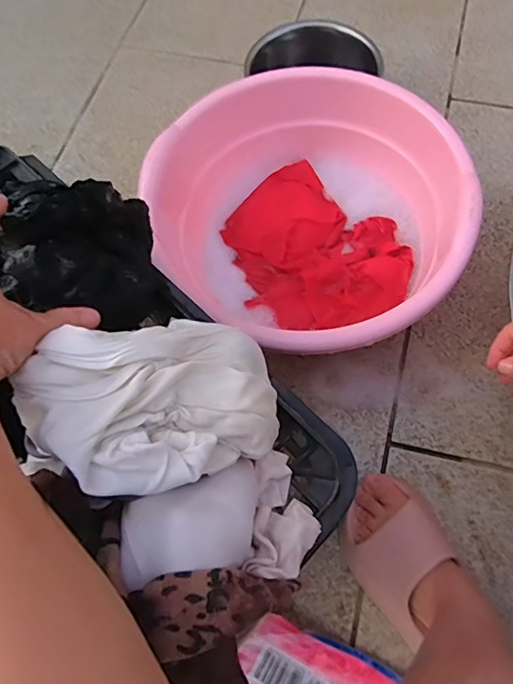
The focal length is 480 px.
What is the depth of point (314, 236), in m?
0.646
